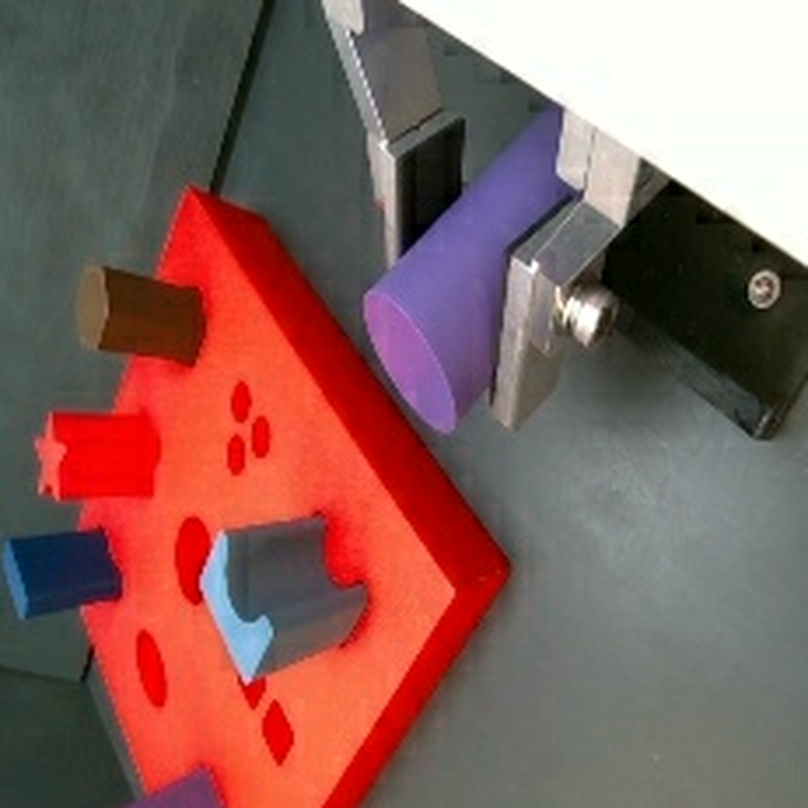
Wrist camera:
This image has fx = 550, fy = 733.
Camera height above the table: 9 inches
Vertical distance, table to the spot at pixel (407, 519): 2 inches
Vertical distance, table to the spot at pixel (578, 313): 4 inches
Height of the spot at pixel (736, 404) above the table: 3 inches
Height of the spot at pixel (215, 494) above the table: 2 inches
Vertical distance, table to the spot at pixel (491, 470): 0 inches
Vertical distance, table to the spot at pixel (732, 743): 0 inches
